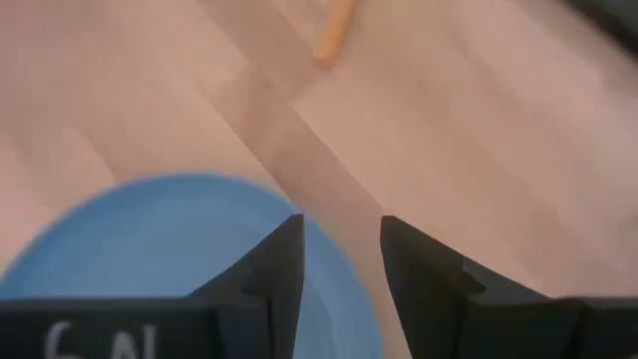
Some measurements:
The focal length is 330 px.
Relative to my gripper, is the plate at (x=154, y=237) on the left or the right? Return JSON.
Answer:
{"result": "left"}
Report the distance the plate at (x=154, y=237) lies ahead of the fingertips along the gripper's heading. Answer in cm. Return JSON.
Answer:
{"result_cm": 10.5}
